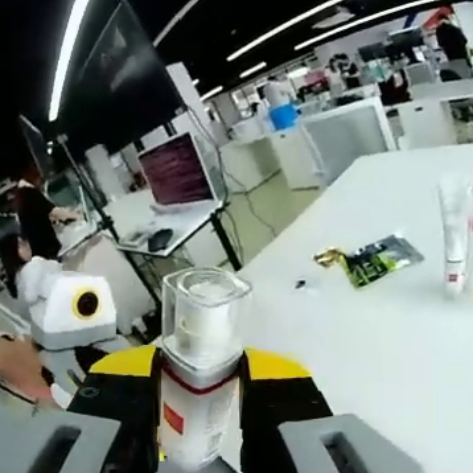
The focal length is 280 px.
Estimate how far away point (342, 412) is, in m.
0.25
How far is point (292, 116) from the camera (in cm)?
282.3
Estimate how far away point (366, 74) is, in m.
4.04
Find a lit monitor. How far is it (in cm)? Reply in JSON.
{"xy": [177, 169], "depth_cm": 89.8}
